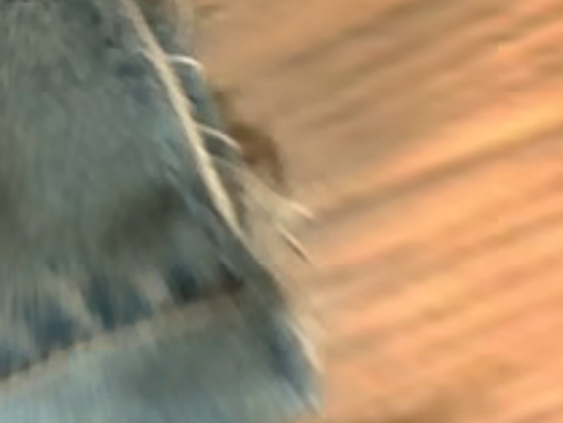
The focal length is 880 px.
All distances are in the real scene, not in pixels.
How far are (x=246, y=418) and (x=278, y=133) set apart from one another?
51 millimetres

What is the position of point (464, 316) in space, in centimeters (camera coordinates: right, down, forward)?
(2.8, 1.6, 14.2)

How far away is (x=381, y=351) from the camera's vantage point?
14.0cm

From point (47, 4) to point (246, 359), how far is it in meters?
0.062

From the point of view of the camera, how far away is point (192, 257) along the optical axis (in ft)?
0.371

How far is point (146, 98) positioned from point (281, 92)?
0.64 inches

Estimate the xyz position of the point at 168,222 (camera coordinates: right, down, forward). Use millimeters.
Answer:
(-14, 1, 109)

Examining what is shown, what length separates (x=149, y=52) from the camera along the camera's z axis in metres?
0.093

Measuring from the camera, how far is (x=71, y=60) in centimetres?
9.1

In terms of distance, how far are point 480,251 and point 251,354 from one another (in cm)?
3.7

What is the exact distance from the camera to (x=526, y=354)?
15.4cm

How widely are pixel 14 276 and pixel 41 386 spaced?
0.066 feet

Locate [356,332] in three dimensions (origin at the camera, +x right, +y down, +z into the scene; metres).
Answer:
(0.011, 0.018, 0.135)

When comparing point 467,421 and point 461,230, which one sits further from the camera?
point 467,421

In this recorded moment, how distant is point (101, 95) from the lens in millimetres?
94

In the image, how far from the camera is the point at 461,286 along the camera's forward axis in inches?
5.39

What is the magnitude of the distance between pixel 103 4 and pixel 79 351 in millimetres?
50

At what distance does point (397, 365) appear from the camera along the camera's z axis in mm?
144

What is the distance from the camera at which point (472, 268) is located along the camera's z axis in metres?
0.135

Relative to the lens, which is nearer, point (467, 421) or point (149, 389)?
point (149, 389)

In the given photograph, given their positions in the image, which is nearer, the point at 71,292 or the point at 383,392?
the point at 71,292
